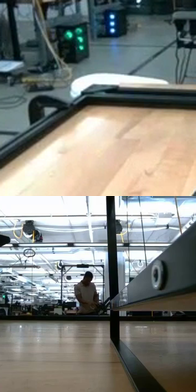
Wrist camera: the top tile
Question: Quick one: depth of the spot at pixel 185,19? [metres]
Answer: 1.194

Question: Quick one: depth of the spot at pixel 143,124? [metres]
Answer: 0.703

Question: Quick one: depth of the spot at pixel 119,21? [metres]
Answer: 5.126

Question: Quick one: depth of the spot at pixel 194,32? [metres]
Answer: 1.202

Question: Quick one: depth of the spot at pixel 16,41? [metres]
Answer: 4.731

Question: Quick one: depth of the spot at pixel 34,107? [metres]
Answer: 0.790

